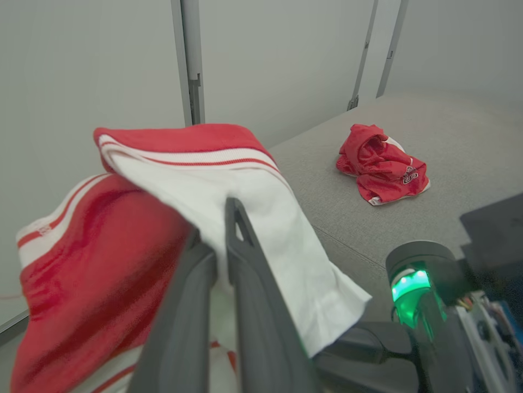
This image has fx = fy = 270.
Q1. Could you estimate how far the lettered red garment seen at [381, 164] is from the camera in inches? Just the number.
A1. 18.3

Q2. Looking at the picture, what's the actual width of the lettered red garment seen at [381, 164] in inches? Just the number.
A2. 5.9

